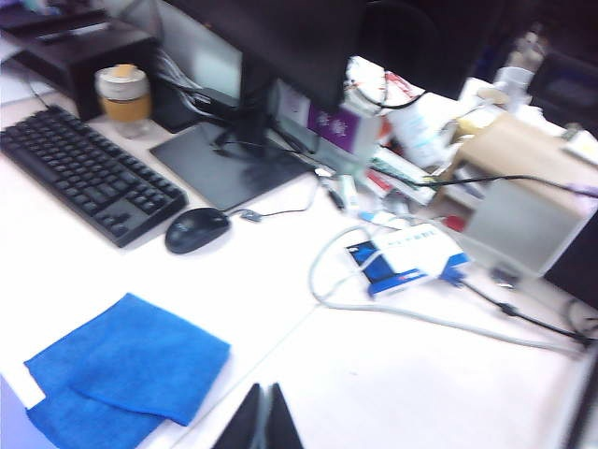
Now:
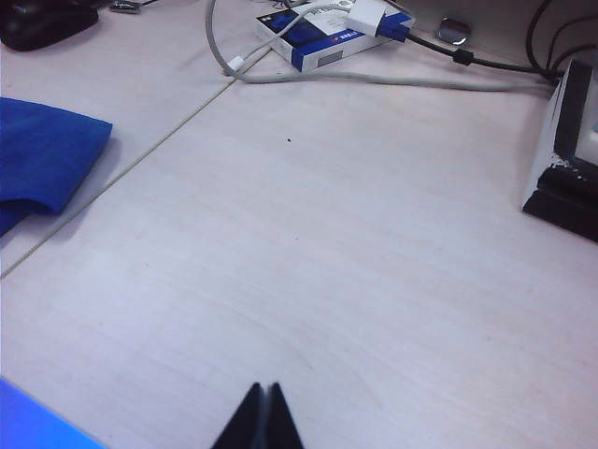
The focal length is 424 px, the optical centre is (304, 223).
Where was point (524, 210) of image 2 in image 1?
out of view
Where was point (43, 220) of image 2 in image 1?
[176, 425]
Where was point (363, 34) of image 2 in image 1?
[426, 275]
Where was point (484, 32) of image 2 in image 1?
[531, 284]
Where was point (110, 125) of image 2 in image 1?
[229, 345]
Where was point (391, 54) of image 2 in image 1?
[448, 290]
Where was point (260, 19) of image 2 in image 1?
[348, 248]
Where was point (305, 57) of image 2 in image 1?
[378, 293]
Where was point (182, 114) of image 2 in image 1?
[279, 334]
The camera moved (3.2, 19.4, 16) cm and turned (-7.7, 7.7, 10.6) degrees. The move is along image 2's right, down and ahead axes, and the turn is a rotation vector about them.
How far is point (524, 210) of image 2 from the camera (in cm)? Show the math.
Same point in image 1: out of view, so can't triangulate
Estimated depth ≈ 39.1 cm
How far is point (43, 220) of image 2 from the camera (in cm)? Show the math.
Same point in image 1: (176, 425)
Lens distortion: small
Corrected for the turn = (176, 425) rotated by (7.7, -7.7, -10.6) degrees = (155, 391)
Shift in y = 391 − 220 = 171 px
Pixels from centre = 391 − 223 = 168 px
Depth = (focal length × move down − pixels from centre × move ahead) / shift = (424 × 19.4 − 168 × 16) / 171 = (8225.6 − 2688) / 171 = 5537.6 / 171 = 32.4 cm
